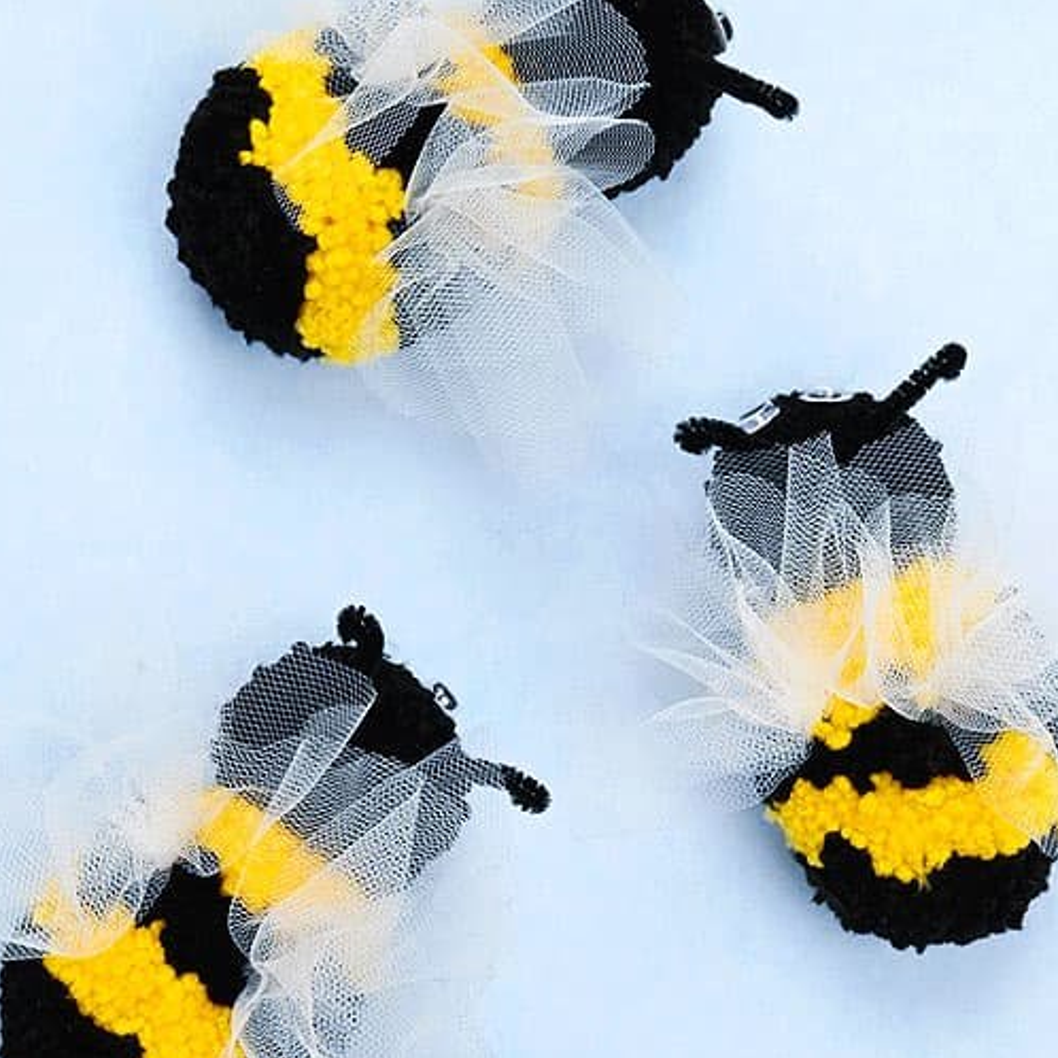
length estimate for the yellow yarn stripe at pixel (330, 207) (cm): 5
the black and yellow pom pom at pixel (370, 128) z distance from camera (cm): 61
